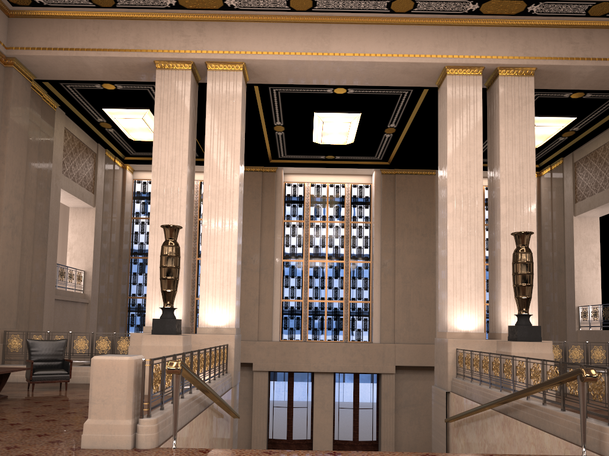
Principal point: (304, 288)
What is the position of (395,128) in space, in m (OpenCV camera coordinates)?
(2.43, -4.28, 14.03)

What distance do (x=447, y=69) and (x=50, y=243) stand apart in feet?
31.7

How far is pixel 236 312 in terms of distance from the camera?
10264 millimetres

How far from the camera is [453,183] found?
10.2 m

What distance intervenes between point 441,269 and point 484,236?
7860 millimetres

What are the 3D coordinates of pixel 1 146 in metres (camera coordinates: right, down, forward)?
(-5.95, -2.77, 10.28)

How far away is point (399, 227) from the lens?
667 inches

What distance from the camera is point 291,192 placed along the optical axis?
17.7 metres

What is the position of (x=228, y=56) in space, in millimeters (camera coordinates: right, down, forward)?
(-1496, -4548, 10258)

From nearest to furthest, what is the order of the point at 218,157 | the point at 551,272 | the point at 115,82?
the point at 218,157 → the point at 115,82 → the point at 551,272

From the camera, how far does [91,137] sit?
14697mm

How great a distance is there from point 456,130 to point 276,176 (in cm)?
791

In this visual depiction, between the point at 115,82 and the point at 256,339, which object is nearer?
the point at 115,82

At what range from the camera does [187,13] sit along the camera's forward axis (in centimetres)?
1027

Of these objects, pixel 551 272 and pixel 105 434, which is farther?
pixel 551 272

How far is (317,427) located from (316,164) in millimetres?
8364

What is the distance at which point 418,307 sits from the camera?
54.9ft

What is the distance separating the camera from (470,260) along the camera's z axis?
10.1 m

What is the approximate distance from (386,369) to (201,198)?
8.32 m

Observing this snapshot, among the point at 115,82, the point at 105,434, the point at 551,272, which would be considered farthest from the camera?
the point at 551,272

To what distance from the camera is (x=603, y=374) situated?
13427 millimetres

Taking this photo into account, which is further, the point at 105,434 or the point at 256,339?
the point at 256,339

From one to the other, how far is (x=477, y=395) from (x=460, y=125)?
5.34 m
